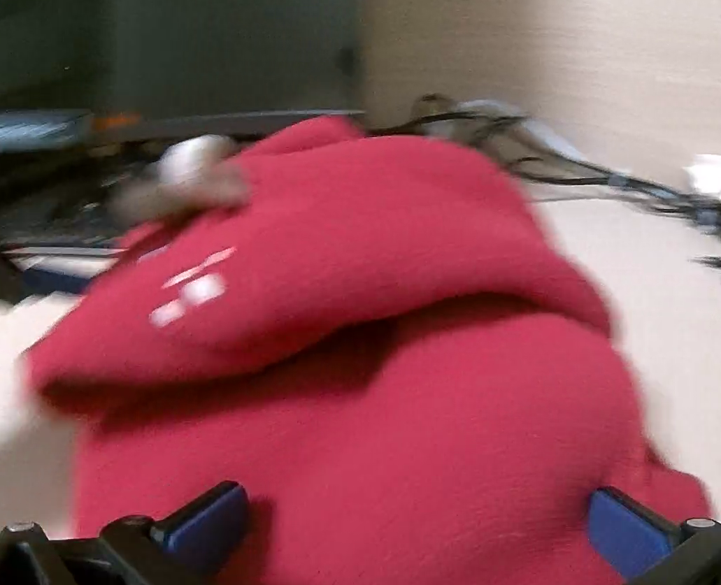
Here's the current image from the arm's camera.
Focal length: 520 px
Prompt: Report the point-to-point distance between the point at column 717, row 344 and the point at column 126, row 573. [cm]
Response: around 30.0 cm

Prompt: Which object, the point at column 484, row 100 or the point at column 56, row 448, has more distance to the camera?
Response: the point at column 484, row 100

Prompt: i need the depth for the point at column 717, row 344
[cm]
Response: around 24.6 cm

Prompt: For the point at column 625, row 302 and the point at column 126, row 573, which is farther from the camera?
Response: the point at column 625, row 302

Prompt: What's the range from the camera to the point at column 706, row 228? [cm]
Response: around 37.6 cm

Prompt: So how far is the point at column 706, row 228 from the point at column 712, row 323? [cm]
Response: around 15.7 cm

